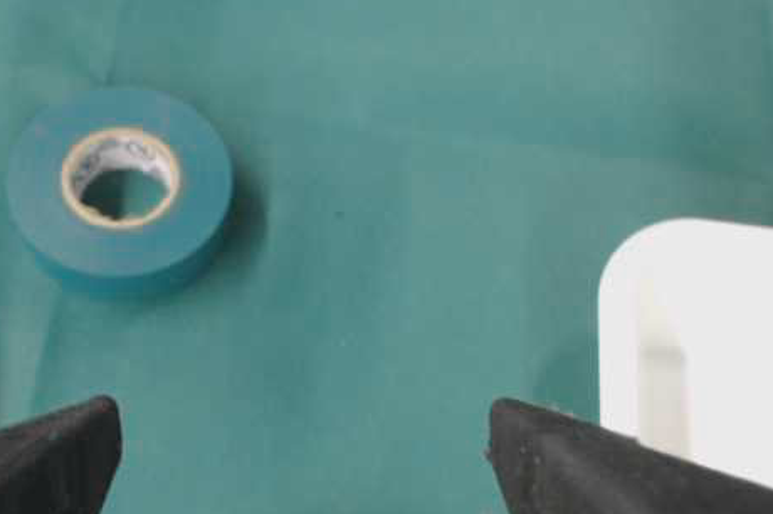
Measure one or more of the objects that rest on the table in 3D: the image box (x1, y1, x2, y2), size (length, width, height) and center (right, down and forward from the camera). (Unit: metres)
blue tape roll: [7, 87, 232, 294], [0.068, 0.066, 0.017], [-0.082, -0.018, 0.339] m

